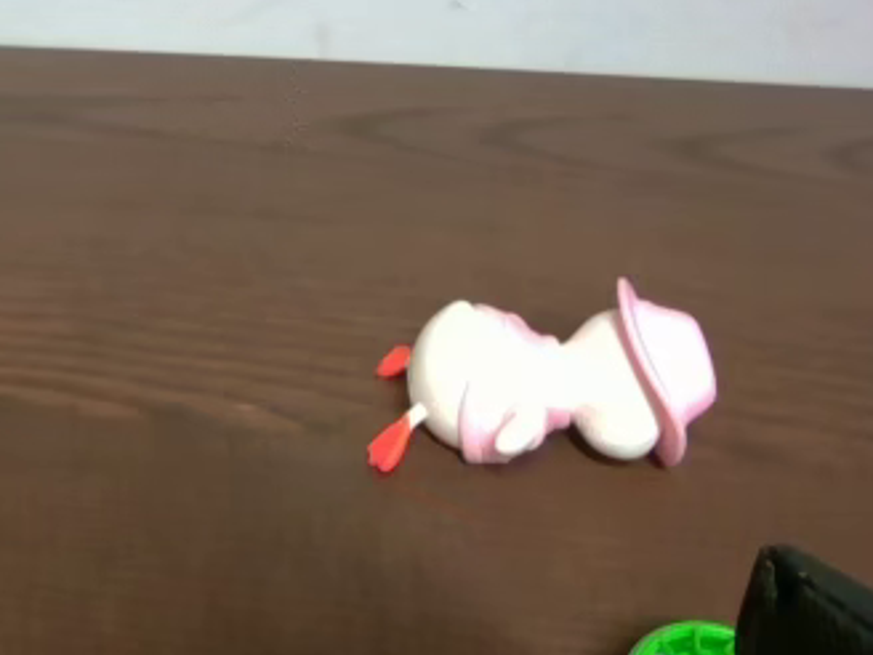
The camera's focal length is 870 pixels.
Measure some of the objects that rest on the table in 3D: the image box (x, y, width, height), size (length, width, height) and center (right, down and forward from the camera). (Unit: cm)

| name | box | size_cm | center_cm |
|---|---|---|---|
| white duck toy | [370, 280, 346, 194] | [11.2, 4.1, 5.1] | [3.6, 2.4, 31.6] |

